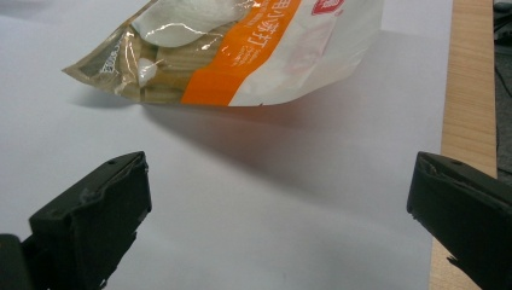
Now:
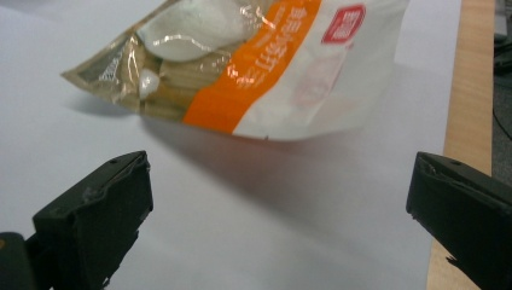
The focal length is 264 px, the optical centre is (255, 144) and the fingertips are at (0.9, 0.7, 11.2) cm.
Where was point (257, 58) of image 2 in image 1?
[250, 36]
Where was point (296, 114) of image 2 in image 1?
[289, 80]
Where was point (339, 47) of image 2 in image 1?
[329, 15]
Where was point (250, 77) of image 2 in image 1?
[244, 54]
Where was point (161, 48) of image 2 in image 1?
[156, 37]
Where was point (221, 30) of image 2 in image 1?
[213, 14]
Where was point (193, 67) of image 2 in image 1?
[188, 50]
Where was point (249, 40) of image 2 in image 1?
[241, 20]
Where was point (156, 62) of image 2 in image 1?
[152, 50]
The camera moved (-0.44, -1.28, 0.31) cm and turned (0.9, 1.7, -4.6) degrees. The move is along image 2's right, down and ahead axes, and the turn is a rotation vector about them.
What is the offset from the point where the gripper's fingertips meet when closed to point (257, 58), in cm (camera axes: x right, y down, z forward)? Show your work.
Match in image 1: (250, 36)
Lens distortion: small
Without the rotation = (250, 36) rotated by (-0.9, -1.7, 4.6) degrees = (251, 40)
Disparity in y = 40 − 58 = -18 px
Pixels from centre = 40 − 144 = -104 px
Depth = (focal length × move down − pixels from centre × move ahead) / disparity = (264 × (-1.28) − (-104) × 0.31) / (-18) = (-337.92 − (-32.24)) / (-18) = -305.68 / (-18) = 17.0 cm
Right of the camera = (x − centre x) × depth / focal length = (257 − 255) × 17.0 / 264 = 0.1 cm
Down from the camera = (y − centre y) × depth / focal length = (58 − 144) × 17.0 / 264 = -5.5 cm
From the fingertips = (right, down, depth) − fingertips = (0.1, -5.5, 17.0) − (0.9, 0.7, 11.2) = (-0.8, -6.2, 5.8) cm
Is that point where the fingertips would close? no
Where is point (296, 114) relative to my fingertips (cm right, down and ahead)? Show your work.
Match in image 1: (289, 80)
Lens distortion: small
Without the rotation = (289, 80) rotated by (-0.9, -1.7, 4.6) degrees = (286, 87)
Disparity in y = 87 − 114 = -27 px
Pixels from centre = 87 − 144 = -57 px
Depth = (focal length × move down − pixels from centre × move ahead) / disparity = (264 × (-1.28) − (-57) × 0.31) / (-27) = (-337.92 − (-17.67)) / (-27) = -320.25 / (-27) = 11.9 cm
Right of the camera = (x − centre x) × depth / focal length = (296 − 255) × 11.9 / 264 = 1.8 cm
Down from the camera = (y − centre y) × depth / focal length = (114 − 144) × 11.9 / 264 = -1.4 cm
From the fingertips = (right, down, depth) − fingertips = (1.8, -1.4, 11.9) − (0.9, 0.7, 11.2) = (0.9, -2.1, 0.7) cm
Is that point where the fingertips would close? maybe
